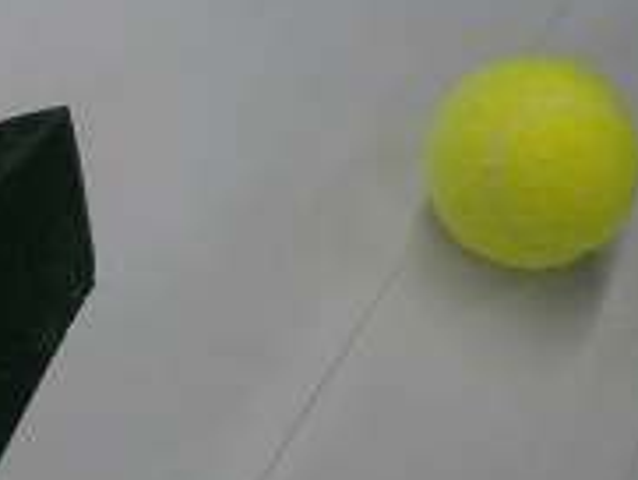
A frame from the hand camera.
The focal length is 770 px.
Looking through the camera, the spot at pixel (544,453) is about 22.6cm away.
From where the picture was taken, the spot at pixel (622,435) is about 23.1cm away.
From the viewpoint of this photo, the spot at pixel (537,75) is 21.9cm away.
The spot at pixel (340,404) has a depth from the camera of 22.7cm.
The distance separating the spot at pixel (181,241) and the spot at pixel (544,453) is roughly 13.0cm.
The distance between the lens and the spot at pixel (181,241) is 24.9cm.
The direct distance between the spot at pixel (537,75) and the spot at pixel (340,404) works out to 11.2cm.
